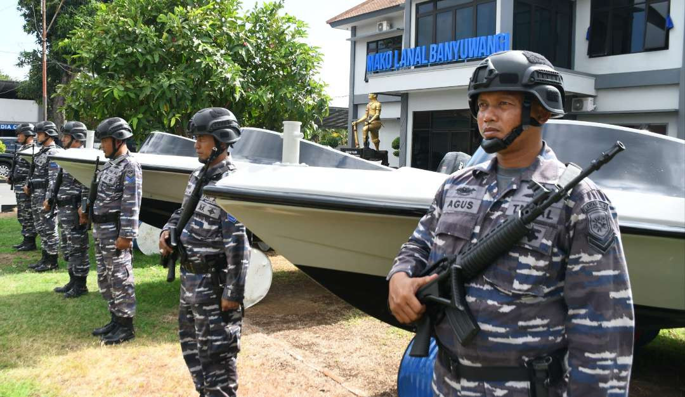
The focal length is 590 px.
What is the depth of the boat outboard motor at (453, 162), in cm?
519.9
